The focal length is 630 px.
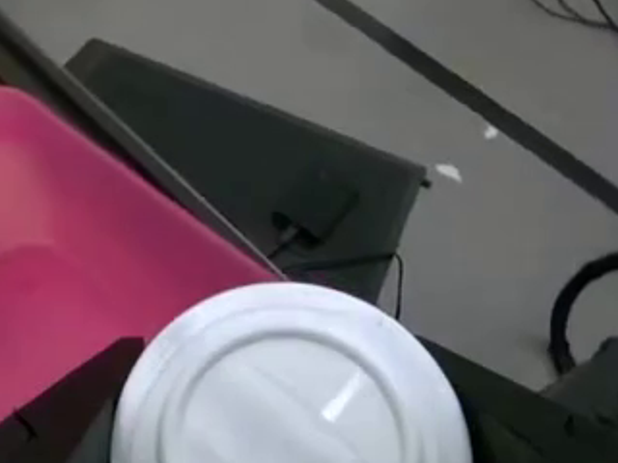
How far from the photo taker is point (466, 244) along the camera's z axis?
1.311 meters

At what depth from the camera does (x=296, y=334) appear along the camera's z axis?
0.081 metres

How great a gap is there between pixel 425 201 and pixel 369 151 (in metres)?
0.646

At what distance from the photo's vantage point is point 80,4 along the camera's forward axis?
1.502 m

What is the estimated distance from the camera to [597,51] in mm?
1747

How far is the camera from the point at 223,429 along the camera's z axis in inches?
2.95

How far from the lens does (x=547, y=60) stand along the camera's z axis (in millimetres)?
1694

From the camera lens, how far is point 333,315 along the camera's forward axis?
0.271ft

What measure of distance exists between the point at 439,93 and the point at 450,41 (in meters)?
0.212

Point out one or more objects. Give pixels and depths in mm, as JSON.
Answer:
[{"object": "white lid", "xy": [292, 435], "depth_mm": 75}]

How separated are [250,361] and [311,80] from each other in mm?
1456

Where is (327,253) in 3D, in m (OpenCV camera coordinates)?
(0.016, 0.023, 0.642)

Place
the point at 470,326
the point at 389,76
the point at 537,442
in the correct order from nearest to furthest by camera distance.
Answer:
the point at 537,442, the point at 470,326, the point at 389,76

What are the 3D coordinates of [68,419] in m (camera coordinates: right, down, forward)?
(-0.028, 0.022, 0.069)

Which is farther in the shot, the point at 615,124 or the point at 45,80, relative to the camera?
the point at 615,124

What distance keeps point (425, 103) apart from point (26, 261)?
1.396 m

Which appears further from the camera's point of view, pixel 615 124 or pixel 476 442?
pixel 615 124

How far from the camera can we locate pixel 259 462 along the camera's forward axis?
74 mm
